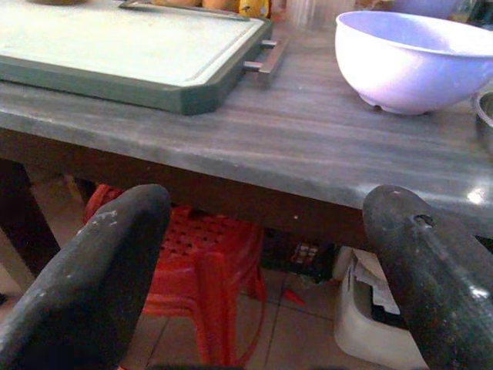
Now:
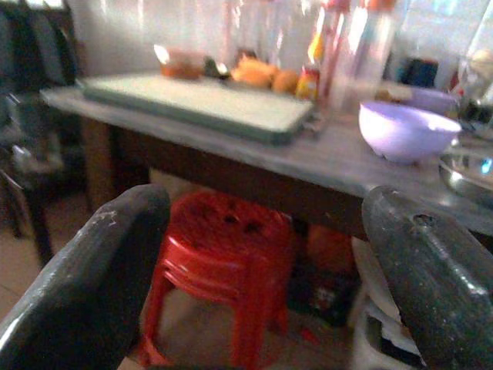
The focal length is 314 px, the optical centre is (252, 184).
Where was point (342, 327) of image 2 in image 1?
[328, 281]
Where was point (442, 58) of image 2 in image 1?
out of view
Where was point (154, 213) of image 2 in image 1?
on the gripper
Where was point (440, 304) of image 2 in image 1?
on the gripper
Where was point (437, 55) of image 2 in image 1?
out of view
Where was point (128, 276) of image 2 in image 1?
on the gripper
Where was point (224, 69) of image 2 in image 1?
out of view
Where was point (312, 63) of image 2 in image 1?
out of view
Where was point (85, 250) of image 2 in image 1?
on the gripper
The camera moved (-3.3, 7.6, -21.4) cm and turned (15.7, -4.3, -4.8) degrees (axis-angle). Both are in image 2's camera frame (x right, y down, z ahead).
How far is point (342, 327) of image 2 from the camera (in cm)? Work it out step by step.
Match in image 1: (328, 281)
Lens distortion: small
With the camera's turn undone = (328, 281) rotated by (-15.7, 4.3, 4.8) degrees = (353, 399)
Parallax in y = 399 - 327 = 72 px
Pixels from centre = 399 - 184 = 215 px
Depth = (focal length × move down - pixels from centre × move ahead) / parallax = (314 × 7.6 - 215 × (-21.4)) / 72 = (2386.4 - (-4601)) / 72 = 6987.4 / 72 = 97.0 cm
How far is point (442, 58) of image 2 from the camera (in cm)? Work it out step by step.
Match in image 1: out of view, so can't triangulate
Depth by eye ≈ 86.7 cm
